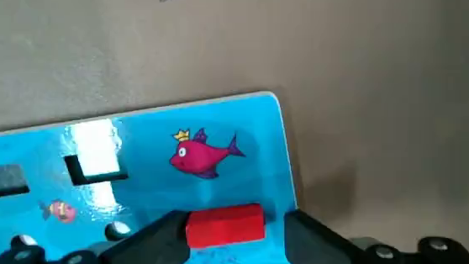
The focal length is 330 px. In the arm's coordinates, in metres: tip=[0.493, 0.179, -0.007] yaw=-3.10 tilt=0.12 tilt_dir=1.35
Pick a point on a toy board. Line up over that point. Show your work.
Toy board: pixel (235, 182)
Going straight down, the gripper lands at: (242, 205)
Gap right in the picture ≈ -0.001 m
Gap up in the picture ≈ 0.018 m
Picture right, in the arm's axes = (cos(yaw), sin(yaw)) = (cos(-3.10), sin(-3.10)) = (-0.999, -0.042)
Picture up, in the arm's axes = (-sin(yaw), cos(yaw)) = (0.042, -0.999)
Move = gap right * picture right + gap up * picture up = -0.001 * (-0.999, -0.042) + 0.018 * (0.042, -0.999) = (0.002, -0.018) m
Goal = tip + move = (0.493, 0.179) + (0.002, -0.018) = (0.495, 0.161) m
Length of the move = sqrt(0.002^2 + (-0.018)^2) = 0.018 m
Lined up before the move (within 0.02 m)? 0.018 < 0.02, so yes
